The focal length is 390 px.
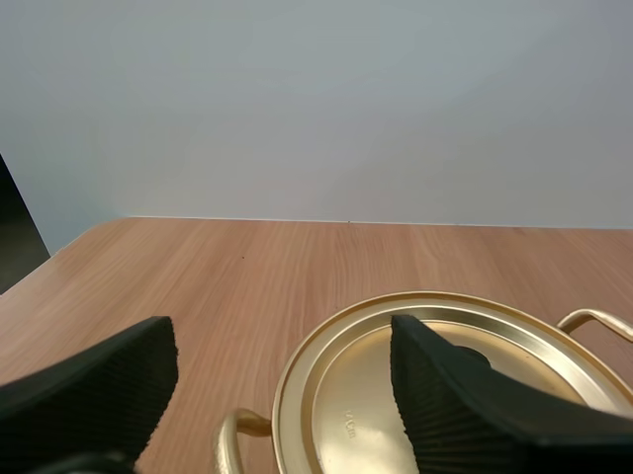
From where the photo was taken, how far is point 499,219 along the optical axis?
18.92 inches

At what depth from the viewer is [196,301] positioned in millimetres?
362

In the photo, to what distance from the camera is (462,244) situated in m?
0.45

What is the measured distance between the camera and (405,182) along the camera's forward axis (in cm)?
46.7

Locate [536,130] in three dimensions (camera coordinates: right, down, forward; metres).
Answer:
(0.237, -0.118, 0.424)

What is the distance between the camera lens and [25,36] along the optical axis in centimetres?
41.4

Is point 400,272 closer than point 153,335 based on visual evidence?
No

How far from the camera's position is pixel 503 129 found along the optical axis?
1.400ft

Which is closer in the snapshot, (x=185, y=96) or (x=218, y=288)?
(x=218, y=288)

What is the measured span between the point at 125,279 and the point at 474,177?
0.41m

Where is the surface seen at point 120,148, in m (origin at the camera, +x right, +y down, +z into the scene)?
(-0.251, -0.109, 0.473)

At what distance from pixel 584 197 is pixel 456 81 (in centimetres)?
21.5

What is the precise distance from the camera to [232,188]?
0.49 meters

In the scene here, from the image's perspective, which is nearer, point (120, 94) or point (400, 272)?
point (400, 272)

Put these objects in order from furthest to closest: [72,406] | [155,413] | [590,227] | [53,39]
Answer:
1. [590,227]
2. [53,39]
3. [155,413]
4. [72,406]

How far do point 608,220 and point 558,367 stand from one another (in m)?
0.36

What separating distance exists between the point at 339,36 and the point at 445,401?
1.301ft

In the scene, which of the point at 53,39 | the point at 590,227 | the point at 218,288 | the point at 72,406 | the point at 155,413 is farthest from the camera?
the point at 590,227

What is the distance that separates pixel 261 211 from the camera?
50.2 centimetres

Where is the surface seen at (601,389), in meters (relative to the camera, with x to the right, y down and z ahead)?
(0.136, 0.075, 0.186)

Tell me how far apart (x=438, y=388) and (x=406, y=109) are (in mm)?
391

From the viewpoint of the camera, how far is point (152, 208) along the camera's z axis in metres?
0.51

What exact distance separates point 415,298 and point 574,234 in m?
0.33
